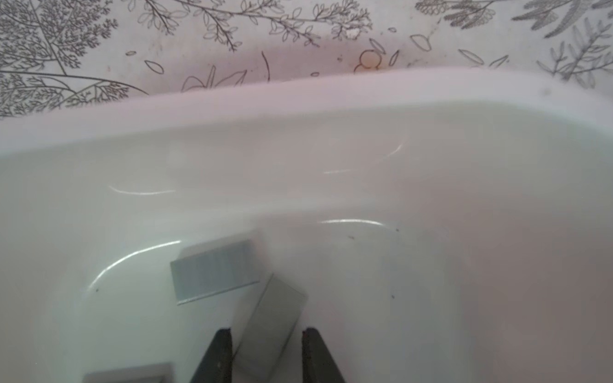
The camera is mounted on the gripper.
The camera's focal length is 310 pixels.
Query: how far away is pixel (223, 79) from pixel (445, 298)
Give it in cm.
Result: Approx. 10.6 centimetres.
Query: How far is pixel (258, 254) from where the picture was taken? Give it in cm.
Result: Approx. 10.3 centimetres.
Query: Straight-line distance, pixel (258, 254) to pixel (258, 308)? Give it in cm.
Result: Approx. 1.6 centimetres.
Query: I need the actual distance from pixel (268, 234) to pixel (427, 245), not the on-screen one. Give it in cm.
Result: Approx. 5.3 centimetres.
